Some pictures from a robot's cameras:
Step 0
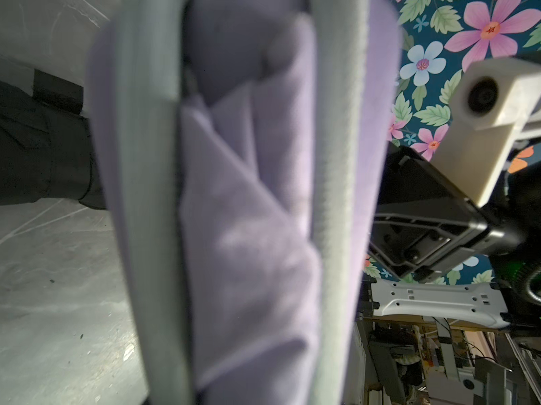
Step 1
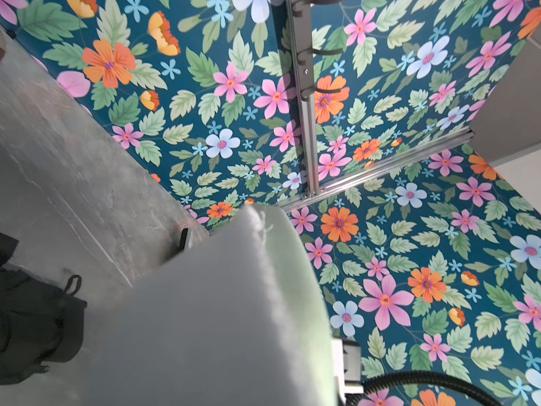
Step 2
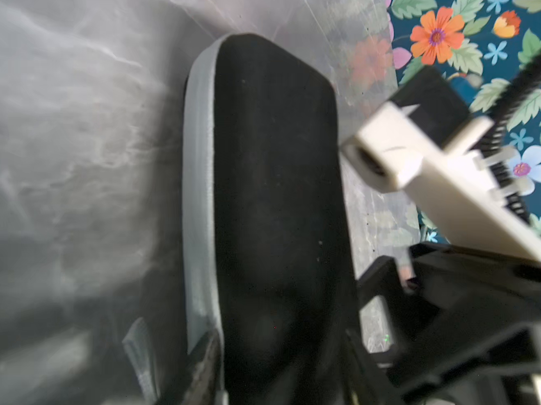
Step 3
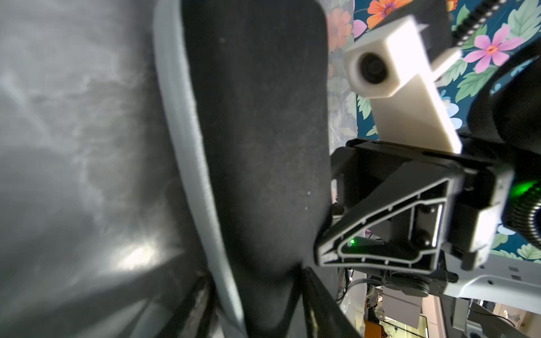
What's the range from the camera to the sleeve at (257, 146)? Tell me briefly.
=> 66 mm from the camera.
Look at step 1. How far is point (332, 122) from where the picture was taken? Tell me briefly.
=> Estimated at 655 mm.
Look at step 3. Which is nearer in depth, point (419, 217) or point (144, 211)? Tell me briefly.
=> Point (144, 211), by the look of it.
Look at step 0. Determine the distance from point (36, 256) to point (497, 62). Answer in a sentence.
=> I get 328 mm.
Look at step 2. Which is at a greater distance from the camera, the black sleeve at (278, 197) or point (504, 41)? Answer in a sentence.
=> My answer is point (504, 41).
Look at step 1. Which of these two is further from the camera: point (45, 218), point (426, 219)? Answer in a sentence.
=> Point (426, 219) is the farther one.
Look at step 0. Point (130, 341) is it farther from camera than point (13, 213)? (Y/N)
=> Y
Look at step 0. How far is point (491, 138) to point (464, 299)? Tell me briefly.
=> Somewhere around 359 mm.
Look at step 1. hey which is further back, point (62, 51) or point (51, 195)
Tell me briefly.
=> Farther: point (62, 51)
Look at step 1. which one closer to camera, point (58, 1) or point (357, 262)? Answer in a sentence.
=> Point (58, 1) is nearer.
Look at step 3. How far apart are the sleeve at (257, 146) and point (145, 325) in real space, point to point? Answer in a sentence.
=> The distance is about 82 mm.
